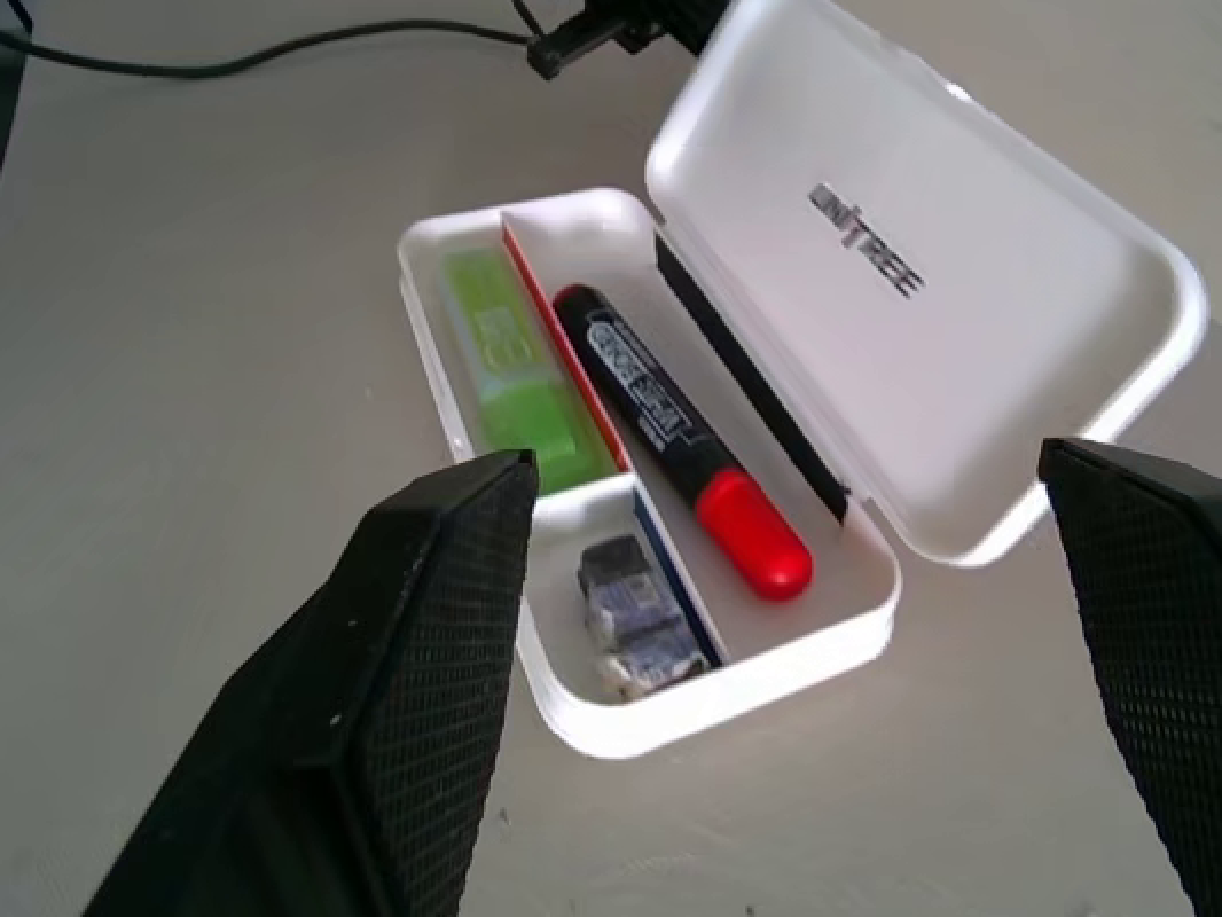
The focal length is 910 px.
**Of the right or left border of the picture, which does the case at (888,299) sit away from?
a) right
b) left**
b

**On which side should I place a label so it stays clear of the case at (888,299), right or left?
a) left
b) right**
a

